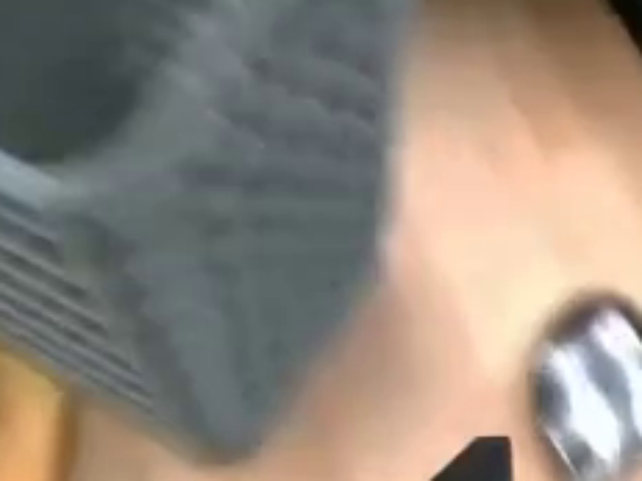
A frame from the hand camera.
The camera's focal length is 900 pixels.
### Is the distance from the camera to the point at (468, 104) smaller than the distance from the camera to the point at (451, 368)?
No.

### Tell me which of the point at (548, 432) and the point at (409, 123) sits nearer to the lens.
Looks like the point at (548, 432).

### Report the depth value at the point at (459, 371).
It's about 255 millimetres away.

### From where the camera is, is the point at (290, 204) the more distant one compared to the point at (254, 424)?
No.

